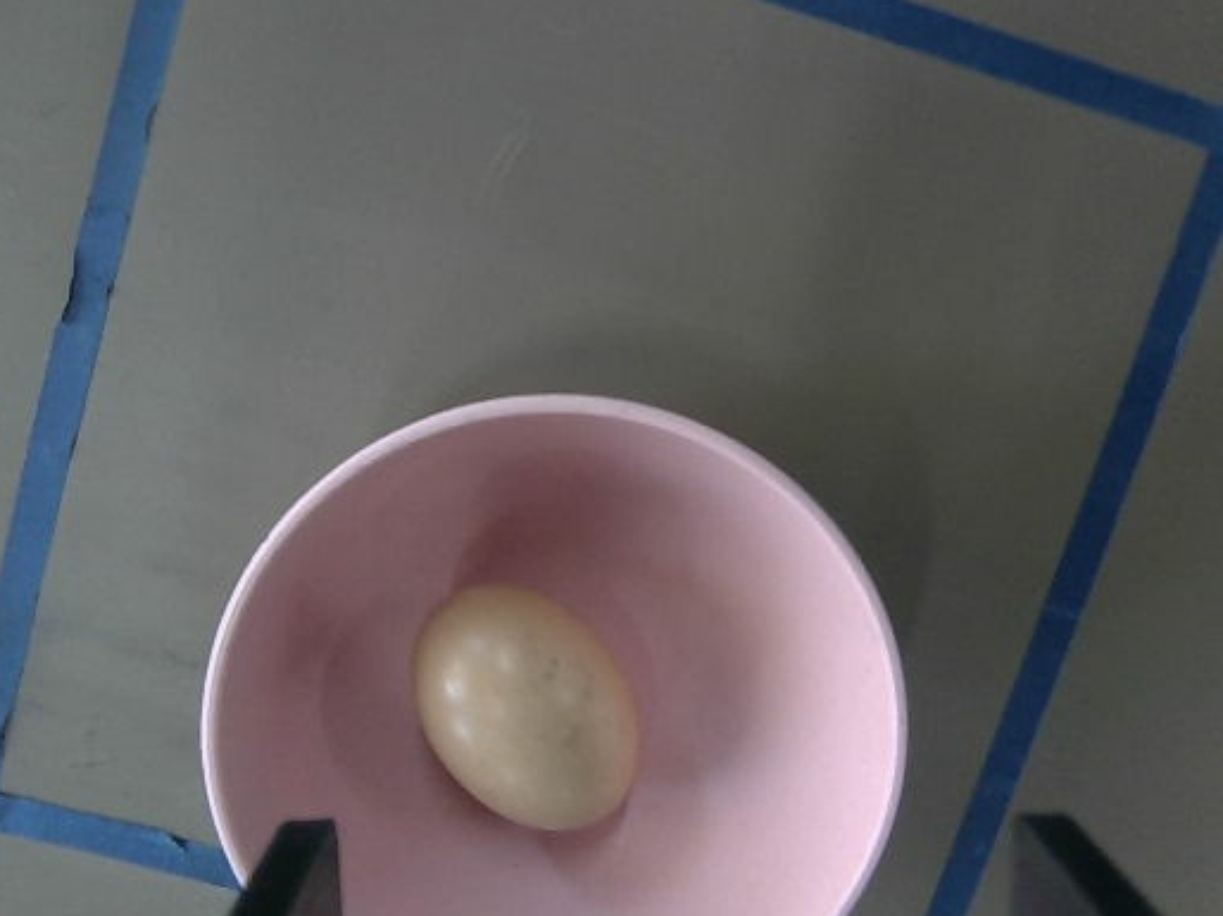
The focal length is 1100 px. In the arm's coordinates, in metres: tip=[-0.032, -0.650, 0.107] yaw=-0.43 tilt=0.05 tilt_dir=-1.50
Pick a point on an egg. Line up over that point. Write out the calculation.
Egg: at (524, 700)
Going straight down, the gripper lands at: (626, 636)
Error right in the picture ≈ -0.024 m
Error up in the picture ≈ -0.008 m
Picture right, in the arm's axes = (cos(yaw), sin(yaw)) = (cos(-0.43), sin(-0.43)) = (0.909, -0.417)
Picture up, in the arm's axes = (-sin(yaw), cos(yaw)) = (0.417, 0.909)
Move = error right × picture right + error up × picture up = -0.024 × (0.909, -0.417) + (-0.008) × (0.417, 0.909) = (-0.025, 0.003) m
New position = tip + move = (-0.032, -0.650) + (-0.025, 0.003) = (-0.057, -0.647) m
Distance to move = √((-0.025)² + 0.003²) = 0.025 m
Lined up before the move (within 0.02 m)? 0.025 ≥ 0.02, so no
